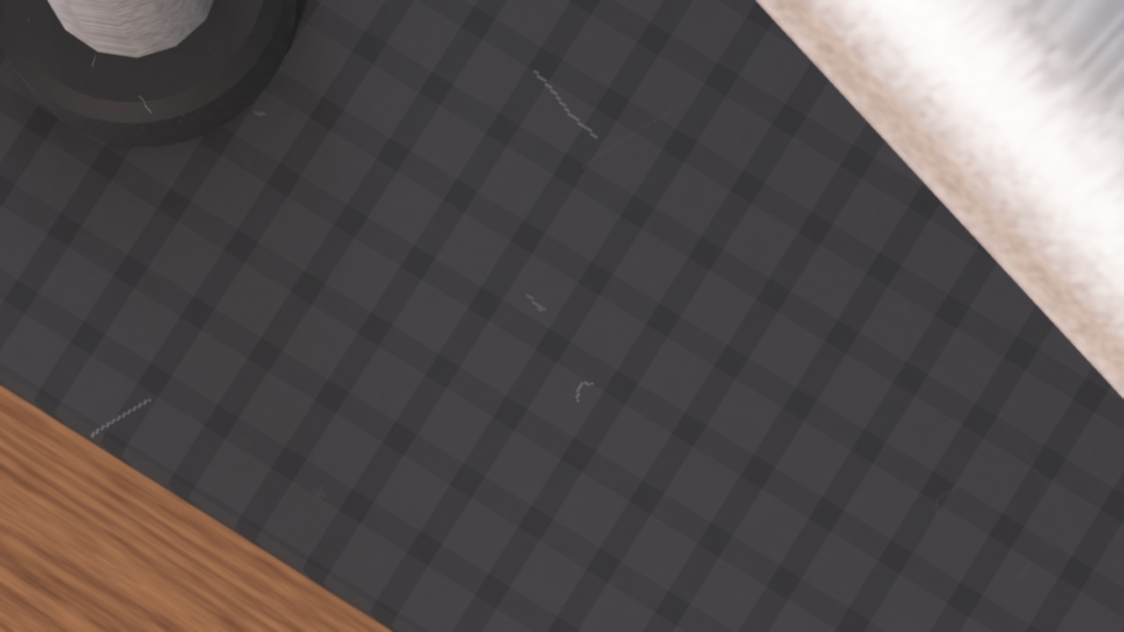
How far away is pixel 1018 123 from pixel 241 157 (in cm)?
57.9

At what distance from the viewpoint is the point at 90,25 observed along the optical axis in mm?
947

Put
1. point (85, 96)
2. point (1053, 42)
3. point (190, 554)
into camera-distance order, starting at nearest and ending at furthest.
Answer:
point (1053, 42), point (85, 96), point (190, 554)

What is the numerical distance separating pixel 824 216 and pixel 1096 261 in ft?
1.81

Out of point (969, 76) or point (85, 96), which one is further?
point (85, 96)

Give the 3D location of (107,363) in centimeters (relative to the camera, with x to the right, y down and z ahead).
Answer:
(-10.6, 1.1, 99.8)

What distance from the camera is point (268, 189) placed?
3.294 ft

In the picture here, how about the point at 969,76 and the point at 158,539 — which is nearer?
the point at 969,76

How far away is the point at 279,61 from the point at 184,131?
0.03 meters

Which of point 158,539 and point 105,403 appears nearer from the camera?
point 105,403

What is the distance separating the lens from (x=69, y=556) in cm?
161.3

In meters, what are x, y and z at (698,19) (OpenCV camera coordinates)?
(0.032, -0.070, 1.008)

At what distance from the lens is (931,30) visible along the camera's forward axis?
17.13 inches

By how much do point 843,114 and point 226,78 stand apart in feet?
0.48

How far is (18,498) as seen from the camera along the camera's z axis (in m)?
1.62

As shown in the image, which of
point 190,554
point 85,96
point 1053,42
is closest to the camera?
point 1053,42

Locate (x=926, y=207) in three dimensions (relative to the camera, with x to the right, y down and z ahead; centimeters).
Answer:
(8.5, -2.5, 100.0)

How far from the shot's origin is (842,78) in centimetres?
44.7

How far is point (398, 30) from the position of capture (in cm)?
100.9

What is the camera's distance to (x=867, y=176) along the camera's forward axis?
3.285 ft

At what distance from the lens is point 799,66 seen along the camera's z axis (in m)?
1.01

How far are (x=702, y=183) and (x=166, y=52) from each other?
0.13 meters

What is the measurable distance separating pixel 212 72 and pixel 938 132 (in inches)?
21.38
